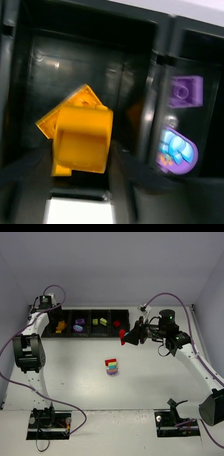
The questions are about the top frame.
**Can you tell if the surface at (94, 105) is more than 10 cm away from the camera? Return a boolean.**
True

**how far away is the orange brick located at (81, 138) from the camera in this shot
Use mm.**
125

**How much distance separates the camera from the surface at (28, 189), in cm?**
8.6

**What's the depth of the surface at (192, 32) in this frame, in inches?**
6.7

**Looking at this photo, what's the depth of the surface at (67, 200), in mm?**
238

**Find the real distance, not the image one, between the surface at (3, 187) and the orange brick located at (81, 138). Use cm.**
6.4

